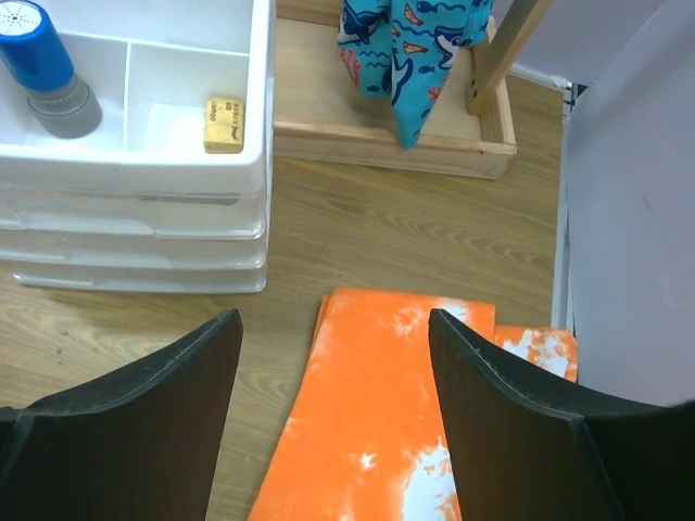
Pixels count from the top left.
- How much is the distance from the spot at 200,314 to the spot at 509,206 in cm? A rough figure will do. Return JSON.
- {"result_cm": 39}
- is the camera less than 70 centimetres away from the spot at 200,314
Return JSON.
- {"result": true}
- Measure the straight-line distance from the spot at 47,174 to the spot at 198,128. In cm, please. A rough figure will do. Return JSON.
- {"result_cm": 8}
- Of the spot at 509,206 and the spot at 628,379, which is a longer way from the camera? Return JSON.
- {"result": "spot at 509,206"}
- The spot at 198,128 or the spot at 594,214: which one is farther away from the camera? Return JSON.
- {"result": "spot at 594,214"}
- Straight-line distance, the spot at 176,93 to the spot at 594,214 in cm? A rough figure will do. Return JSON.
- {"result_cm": 53}
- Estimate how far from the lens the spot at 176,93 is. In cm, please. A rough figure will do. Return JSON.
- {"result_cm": 25}
